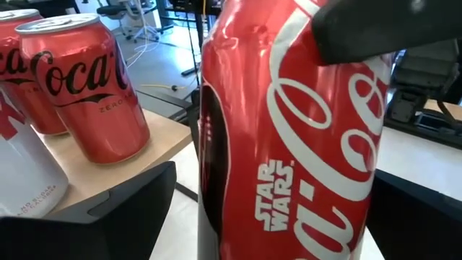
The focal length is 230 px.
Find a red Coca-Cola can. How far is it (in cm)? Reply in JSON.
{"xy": [292, 110], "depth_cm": 5.9}
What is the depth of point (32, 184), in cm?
16.0
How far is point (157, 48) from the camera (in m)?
3.743
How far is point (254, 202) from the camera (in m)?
0.066
